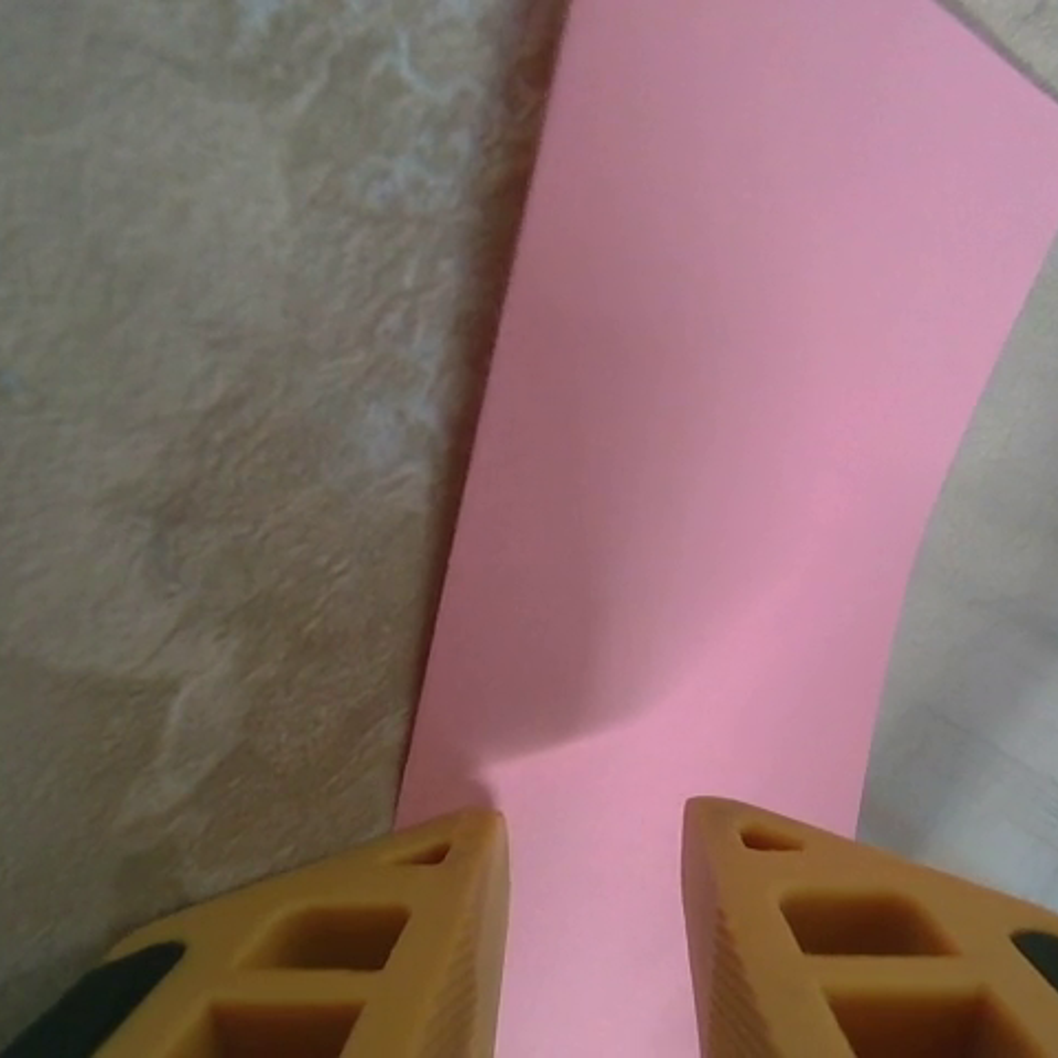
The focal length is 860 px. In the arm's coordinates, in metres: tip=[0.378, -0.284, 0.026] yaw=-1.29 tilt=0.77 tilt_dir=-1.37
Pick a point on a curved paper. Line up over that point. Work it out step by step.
Curved paper: at (768, 397)
Where the gripper would land: (555, 810)
Offset right in the picture: about 0.030 m
Offset up in the picture: about 0.041 m
Picture right, in the arm's axes = (cos(yaw), sin(yaw)) = (cos(-1.29), sin(-1.29)) = (0.277, -0.961)
Picture up, in the arm's axes = (-sin(yaw), cos(yaw)) = (0.961, 0.277)
Move = offset right * picture right + offset up * picture up = 0.030 * (0.277, -0.961) + 0.041 * (0.961, 0.277) = (0.048, -0.017) m
Target = tip + move = (0.378, -0.284) + (0.048, -0.017) = (0.426, -0.301) m
Distance to move = sqrt(0.048^2 + (-0.017)^2) = 0.051 m
Lined up to begin with (within 0.02 m)? 0.051 >= 0.02, so no
